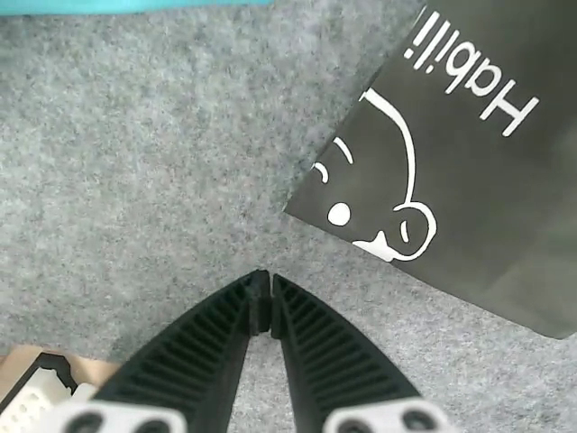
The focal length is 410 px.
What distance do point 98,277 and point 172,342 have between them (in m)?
0.141

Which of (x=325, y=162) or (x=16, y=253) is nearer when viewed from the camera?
(x=325, y=162)

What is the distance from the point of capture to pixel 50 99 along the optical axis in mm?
182

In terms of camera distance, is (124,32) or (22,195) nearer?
(124,32)

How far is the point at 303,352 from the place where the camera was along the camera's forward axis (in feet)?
0.320

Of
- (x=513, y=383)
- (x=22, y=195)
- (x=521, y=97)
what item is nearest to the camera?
(x=521, y=97)

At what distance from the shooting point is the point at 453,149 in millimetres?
181

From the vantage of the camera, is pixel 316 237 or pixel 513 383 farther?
pixel 513 383

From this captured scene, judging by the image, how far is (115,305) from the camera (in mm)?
222

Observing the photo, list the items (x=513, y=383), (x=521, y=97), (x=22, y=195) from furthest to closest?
(x=513, y=383), (x=22, y=195), (x=521, y=97)

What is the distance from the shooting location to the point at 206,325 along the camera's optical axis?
0.106 meters

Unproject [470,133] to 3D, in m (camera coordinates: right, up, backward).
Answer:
(0.076, 0.037, -0.178)

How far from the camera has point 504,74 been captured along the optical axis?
0.167 metres

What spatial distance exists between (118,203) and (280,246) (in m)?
0.083

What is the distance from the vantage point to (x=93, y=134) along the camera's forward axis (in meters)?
0.188

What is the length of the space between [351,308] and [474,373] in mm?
92

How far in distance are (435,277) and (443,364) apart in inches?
3.01

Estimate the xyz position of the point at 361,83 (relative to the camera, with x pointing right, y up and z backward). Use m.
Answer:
(0.029, 0.060, -0.182)

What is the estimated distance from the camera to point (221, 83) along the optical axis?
0.594 ft

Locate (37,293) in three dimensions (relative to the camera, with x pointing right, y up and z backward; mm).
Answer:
(-140, -41, -219)

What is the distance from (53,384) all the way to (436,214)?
0.755ft

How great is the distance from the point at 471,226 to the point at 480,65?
0.072m

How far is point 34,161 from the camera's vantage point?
0.193 metres
